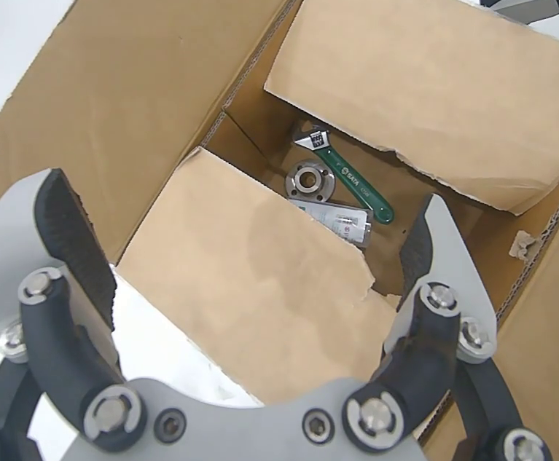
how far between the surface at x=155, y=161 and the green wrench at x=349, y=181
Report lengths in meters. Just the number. 0.212
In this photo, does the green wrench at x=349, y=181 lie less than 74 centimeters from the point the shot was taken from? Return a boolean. true
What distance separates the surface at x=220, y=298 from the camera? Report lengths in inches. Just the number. 9.8
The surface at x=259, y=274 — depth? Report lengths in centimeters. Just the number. 24.3
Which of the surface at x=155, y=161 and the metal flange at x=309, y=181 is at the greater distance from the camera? metal flange at x=309, y=181
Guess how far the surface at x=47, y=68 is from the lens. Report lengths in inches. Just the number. 8.1
